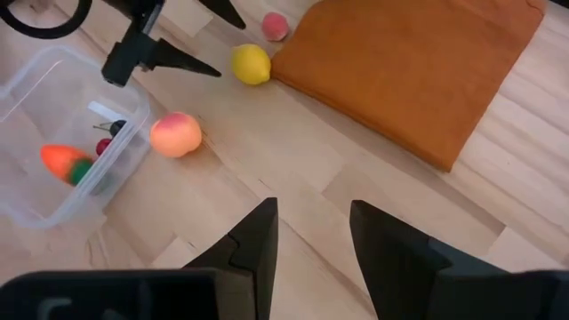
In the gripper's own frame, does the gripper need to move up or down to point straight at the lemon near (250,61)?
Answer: It's up in the gripper's frame.
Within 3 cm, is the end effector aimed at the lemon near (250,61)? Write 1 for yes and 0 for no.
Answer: 0
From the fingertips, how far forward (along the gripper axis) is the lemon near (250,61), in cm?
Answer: Still 24.6 cm.
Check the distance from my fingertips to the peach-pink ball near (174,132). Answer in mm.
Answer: Close to 237 mm.
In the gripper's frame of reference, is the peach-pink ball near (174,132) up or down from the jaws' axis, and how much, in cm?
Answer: It's 2.0 cm down in the gripper's frame.
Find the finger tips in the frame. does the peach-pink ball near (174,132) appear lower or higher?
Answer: In the frame, the peach-pink ball near (174,132) appears higher than the finger tips.
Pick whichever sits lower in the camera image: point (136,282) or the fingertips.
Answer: In the camera image, point (136,282) appears lower than the fingertips.
